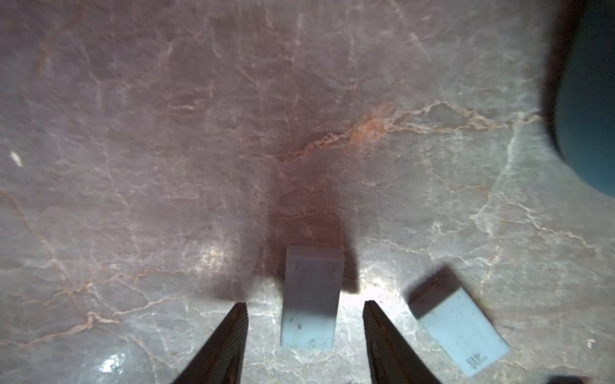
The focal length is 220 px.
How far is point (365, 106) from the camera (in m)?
0.086
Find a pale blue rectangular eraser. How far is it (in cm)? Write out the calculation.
Position in the image: (311, 276)
Edges: (308, 352), (316, 247)
Apparent size = √((316 - 308)² + (352 - 247)²) = 105 px
Actual size ≈ 4.7 cm
Depth = focal length × actual size / apparent size = 220 × 4.7 / 105 = 9.8 cm
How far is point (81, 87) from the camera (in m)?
0.082
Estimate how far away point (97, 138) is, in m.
0.086
